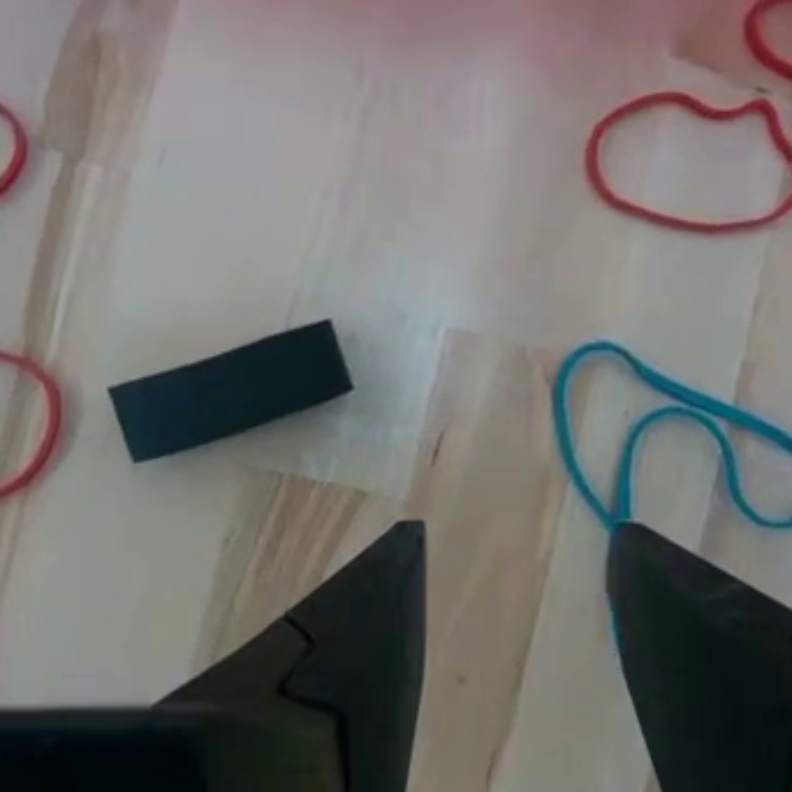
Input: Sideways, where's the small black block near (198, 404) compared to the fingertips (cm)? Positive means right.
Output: -7.0
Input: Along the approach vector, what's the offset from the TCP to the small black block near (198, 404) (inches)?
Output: 2.7
